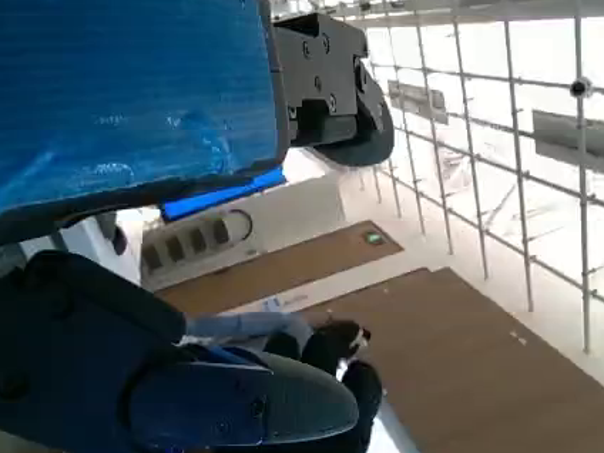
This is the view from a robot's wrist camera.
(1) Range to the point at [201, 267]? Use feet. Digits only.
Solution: 16.7
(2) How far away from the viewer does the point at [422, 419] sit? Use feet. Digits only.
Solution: 9.1
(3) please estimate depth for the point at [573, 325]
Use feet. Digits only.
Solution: 11.1
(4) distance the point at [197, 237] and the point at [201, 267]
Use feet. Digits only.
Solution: 0.9
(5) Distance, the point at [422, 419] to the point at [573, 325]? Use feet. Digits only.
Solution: 4.1
